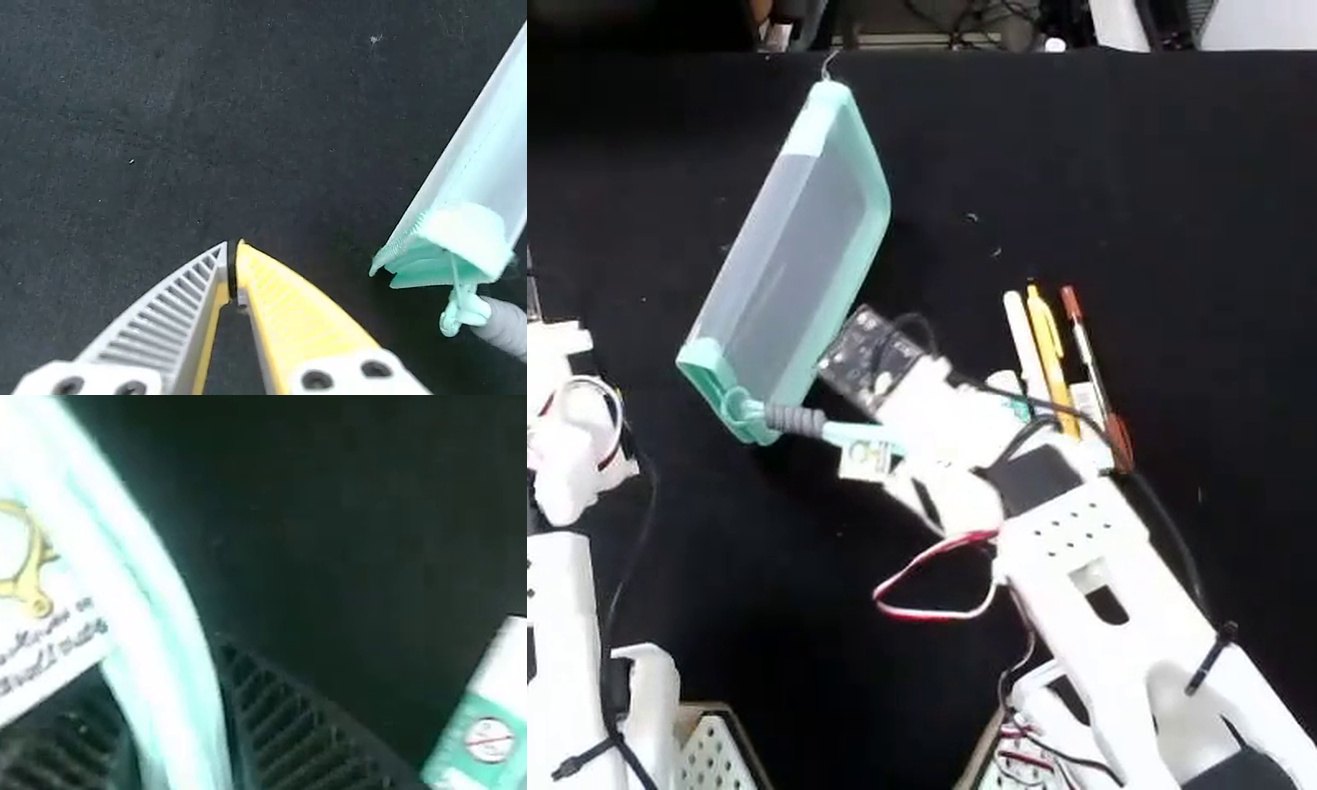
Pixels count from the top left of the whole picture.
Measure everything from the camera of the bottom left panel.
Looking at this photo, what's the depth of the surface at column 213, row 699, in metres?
0.120 m
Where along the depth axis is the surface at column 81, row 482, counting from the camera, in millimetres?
113 mm
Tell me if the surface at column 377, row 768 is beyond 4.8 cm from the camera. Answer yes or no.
yes
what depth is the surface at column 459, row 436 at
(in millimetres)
180 mm
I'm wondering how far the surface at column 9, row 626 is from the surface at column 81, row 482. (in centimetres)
2.3 cm
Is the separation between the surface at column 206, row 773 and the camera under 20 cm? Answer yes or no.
yes
